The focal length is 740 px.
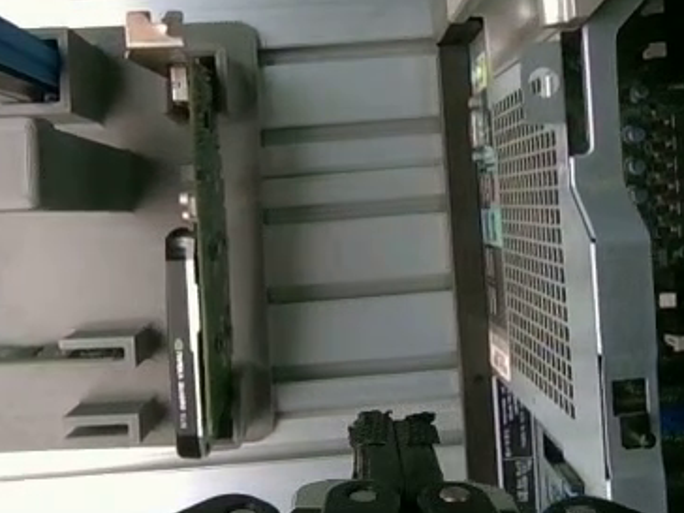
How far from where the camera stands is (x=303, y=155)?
0.369 meters

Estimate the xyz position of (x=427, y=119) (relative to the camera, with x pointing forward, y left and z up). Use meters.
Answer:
(0.367, -0.043, 0.069)

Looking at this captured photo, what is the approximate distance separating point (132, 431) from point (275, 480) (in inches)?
3.08

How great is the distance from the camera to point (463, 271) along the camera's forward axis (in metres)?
0.355

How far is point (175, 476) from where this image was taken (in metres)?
0.381

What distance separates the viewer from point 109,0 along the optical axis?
36.3 centimetres

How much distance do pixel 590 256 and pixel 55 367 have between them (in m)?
0.251

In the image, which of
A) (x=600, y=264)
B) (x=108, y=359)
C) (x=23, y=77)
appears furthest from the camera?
(x=108, y=359)

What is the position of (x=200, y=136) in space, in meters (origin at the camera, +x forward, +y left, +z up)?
(0.291, 0.056, 0.048)

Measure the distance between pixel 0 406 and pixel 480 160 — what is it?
26.4 centimetres

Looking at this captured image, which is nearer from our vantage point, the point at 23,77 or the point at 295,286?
the point at 23,77

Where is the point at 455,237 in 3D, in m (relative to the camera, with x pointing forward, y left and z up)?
(0.354, -0.055, 0.009)

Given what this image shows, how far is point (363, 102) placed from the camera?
0.366 meters

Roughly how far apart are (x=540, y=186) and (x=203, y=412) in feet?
0.514

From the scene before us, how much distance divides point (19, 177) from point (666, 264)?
28.7 centimetres

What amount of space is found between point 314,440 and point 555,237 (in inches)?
7.52

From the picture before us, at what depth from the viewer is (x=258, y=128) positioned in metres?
0.363

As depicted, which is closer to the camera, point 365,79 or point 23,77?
point 23,77

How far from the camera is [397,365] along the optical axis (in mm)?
376

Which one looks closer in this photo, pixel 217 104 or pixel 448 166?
pixel 217 104

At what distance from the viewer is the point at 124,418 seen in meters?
0.347

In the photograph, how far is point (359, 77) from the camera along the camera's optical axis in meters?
0.365

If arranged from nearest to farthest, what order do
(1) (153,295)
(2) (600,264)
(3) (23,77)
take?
(2) (600,264) < (3) (23,77) < (1) (153,295)
